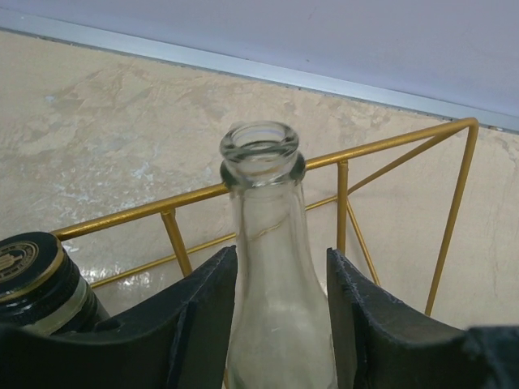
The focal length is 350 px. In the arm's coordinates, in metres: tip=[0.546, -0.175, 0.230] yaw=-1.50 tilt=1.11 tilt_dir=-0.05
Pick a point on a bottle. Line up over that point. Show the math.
Bottle: at (20, 283)
Spot straight below the gripper: (238, 274)
Gap right in the image ≈ -0.085 m
Gap up in the image ≈ -0.013 m
Image right, in the arm's axes = (cos(yaw), sin(yaw)) = (cos(-1.50), sin(-1.50)) = (0.071, -0.997)
Image up, in the arm's axes = (-sin(yaw), cos(yaw)) = (0.997, 0.071)
Move = gap right × image right + gap up × image up = -0.085 × (0.071, -0.997) + (-0.013) × (0.997, 0.071) = (-0.019, 0.084) m
Target = tip + move = (0.546, -0.175) + (-0.019, 0.084) = (0.527, -0.091) m
Length of the move = √((-0.019)² + 0.084²) = 0.086 m
Already lined up (within 0.02 m)? 0.086 ≥ 0.02, so no
